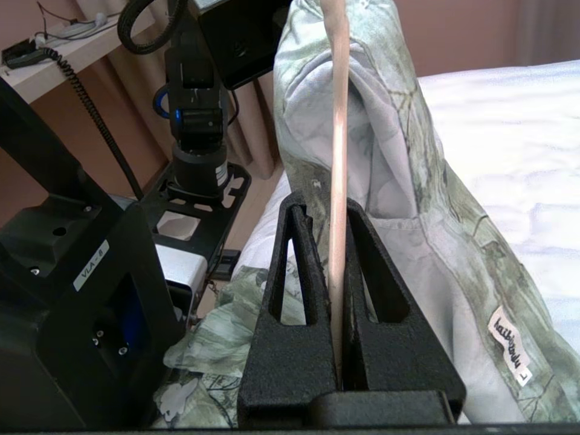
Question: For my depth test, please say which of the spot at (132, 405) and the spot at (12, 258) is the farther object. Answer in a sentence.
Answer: Looking at the spot at (132, 405) and the spot at (12, 258), the one further back is the spot at (132, 405).

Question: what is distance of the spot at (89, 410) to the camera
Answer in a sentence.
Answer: The camera is separated from the spot at (89, 410) by 30.6 cm.

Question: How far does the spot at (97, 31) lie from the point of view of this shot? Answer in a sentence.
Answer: The spot at (97, 31) is at a depth of 135.4 cm.

